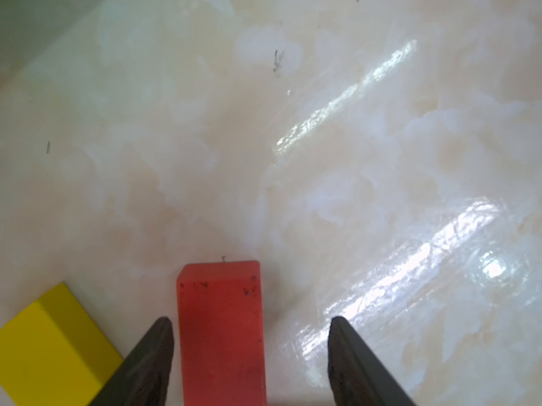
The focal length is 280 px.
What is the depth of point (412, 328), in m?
0.115
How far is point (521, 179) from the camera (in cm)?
11.1
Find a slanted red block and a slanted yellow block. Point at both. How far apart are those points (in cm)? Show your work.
Slanted red block: pixel (217, 287), depth ≈ 10.0 cm
Slanted yellow block: pixel (51, 358), depth ≈ 10.1 cm
Difference in the image plane ≈ 6.4 cm
Depth difference = 10.1 − 10.0 = 0.1 cm
Straight-line distance = √(difference in the image plane² + depth difference²) = √(6.4² + 0.1²) = 6.4 cm
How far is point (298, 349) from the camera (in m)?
0.116
